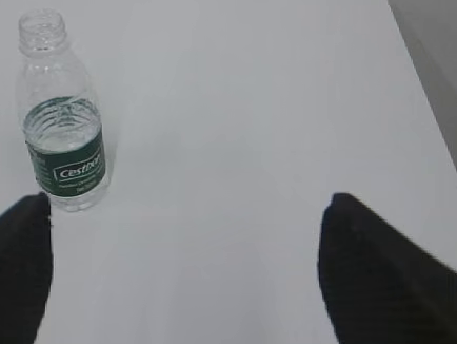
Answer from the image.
Operator: What width must the gripper clear to close on the bottle? (Unit: centimetres)
Robot: 5.6cm.
Operator: How far away does the bottle sit from the point where this was shot? (Unit: centimetres)
Robot: 36.7cm.
